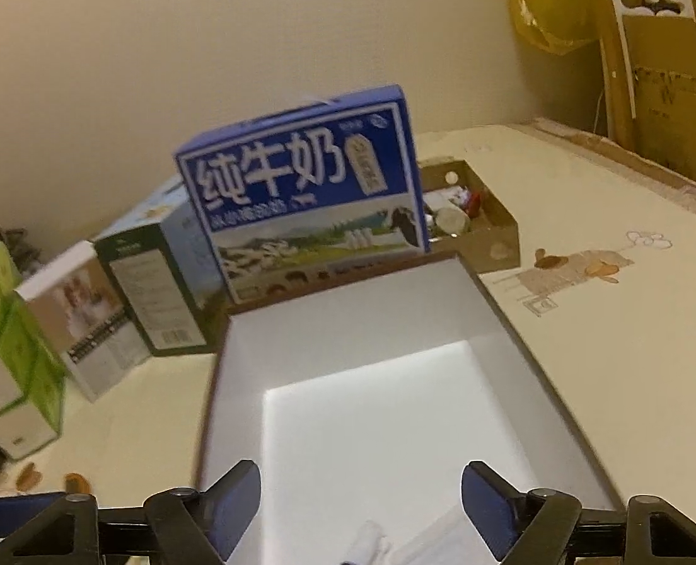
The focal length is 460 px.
In terms of distance to the camera, which is greater: the surface at (x=382, y=447) or the surface at (x=217, y=80)? -> surface at (x=217, y=80)
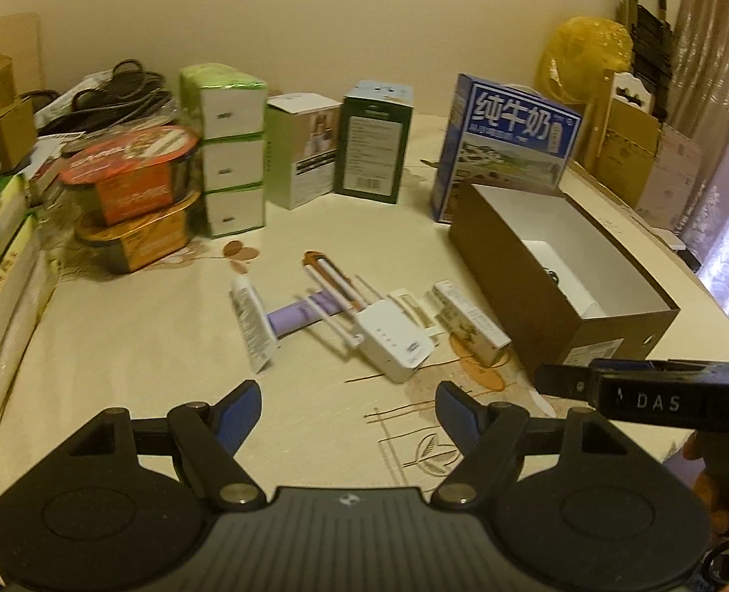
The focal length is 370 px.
In terms of distance to the camera, which is greater: the surface at (x=158, y=207) or the surface at (x=470, y=40)? -> surface at (x=470, y=40)
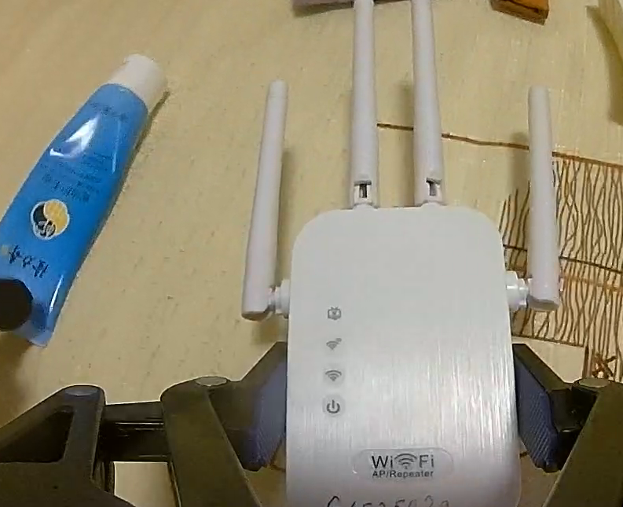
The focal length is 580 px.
In terms of distance to the camera, which is greater: the surface at (x=31, y=88) or the surface at (x=460, y=22)? -> surface at (x=31, y=88)
